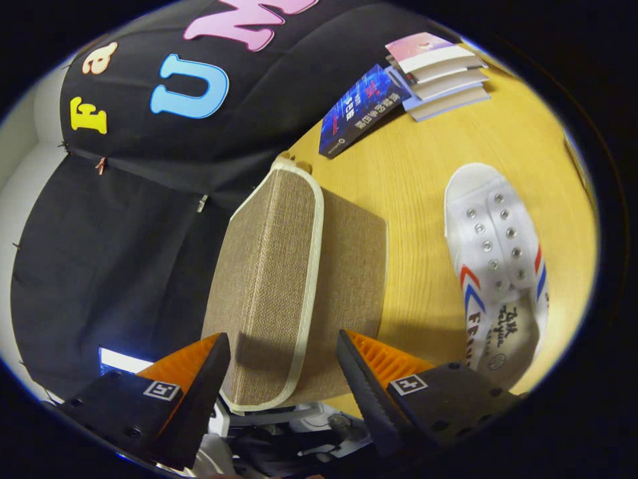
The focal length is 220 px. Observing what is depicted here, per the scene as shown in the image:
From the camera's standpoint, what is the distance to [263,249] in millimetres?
179

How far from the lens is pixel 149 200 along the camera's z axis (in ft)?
2.928

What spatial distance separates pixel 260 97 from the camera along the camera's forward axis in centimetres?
59.2

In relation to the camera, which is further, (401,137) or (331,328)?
(401,137)

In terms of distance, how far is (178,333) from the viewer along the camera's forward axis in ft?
2.561

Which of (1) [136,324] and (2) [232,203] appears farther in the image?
(2) [232,203]

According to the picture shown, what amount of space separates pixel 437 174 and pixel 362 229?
0.462 feet

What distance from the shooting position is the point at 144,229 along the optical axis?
2.759 ft

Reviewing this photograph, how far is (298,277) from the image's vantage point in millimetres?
192

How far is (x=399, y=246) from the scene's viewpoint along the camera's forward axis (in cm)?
27.4

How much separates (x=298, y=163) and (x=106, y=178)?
3.825 ft

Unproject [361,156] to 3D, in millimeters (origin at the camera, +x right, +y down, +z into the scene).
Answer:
(89, -189, 401)

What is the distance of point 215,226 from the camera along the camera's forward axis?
1.073 meters

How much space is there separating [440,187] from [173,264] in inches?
43.17

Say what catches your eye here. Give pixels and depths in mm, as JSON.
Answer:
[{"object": "black cloth wall", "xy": [119, 232], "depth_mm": 750}, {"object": "yellow wooden tabletop", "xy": [425, 165], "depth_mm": 275}, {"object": "blue book", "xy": [361, 109], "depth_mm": 335}]

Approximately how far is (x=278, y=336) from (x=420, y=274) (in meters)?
0.175

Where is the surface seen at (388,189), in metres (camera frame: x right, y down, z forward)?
(0.110, -0.088, 0.322)

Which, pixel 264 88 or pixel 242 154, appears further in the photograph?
pixel 242 154
